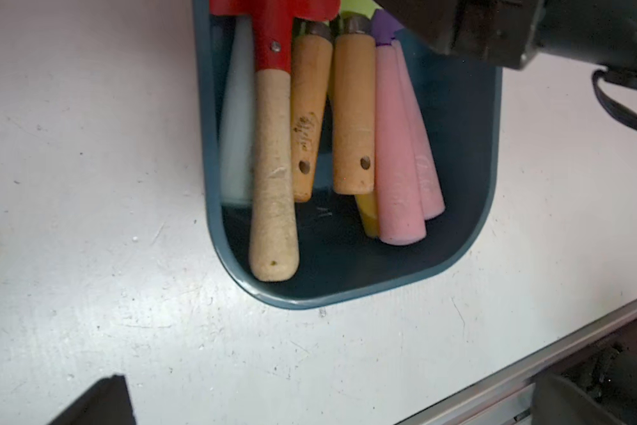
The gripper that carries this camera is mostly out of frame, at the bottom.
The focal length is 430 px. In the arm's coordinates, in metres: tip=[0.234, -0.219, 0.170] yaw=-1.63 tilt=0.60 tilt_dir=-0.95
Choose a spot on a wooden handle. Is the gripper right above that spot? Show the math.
Wooden handle: pixel (272, 235)
Spot straight below the gripper: (220, 268)
Gap right in the image ≈ 0.022 m
Gap up in the image ≈ 0.010 m
Image right, in the arm's axes = (cos(yaw), sin(yaw)) = (cos(-1.63), sin(-1.63)) = (-0.059, -0.998)
Image up, in the arm's axes = (-sin(yaw), cos(yaw)) = (0.998, -0.059)
Move = gap right × image right + gap up × image up = 0.022 × (-0.059, -0.998) + 0.010 × (0.998, -0.059) = (0.009, -0.023) m
Target = tip + move = (0.234, -0.219) + (0.009, -0.023) = (0.243, -0.242) m
Distance to move = √(0.009² + (-0.023)²) = 0.025 m
Lined up (within 0.02 m)? 0.025 ≥ 0.02, so no
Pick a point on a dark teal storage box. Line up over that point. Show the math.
Dark teal storage box: pixel (348, 265)
Spot straight below the gripper: (220, 268)
Gap right in the image ≈ 0.071 m
Gap up in the image ≈ -0.015 m
Image right, in the arm's axes = (cos(yaw), sin(yaw)) = (cos(-1.63), sin(-1.63)) = (-0.059, -0.998)
Image up, in the arm's axes = (-sin(yaw), cos(yaw)) = (0.998, -0.059)
Move = gap right × image right + gap up × image up = 0.071 × (-0.059, -0.998) + (-0.015) × (0.998, -0.059) = (-0.019, -0.070) m
Target = tip + move = (0.234, -0.219) + (-0.019, -0.070) = (0.215, -0.289) m
Distance to move = √((-0.019)² + (-0.070)²) = 0.073 m
Lined up before moving (within 0.02 m)? 0.073 ≥ 0.02, so no
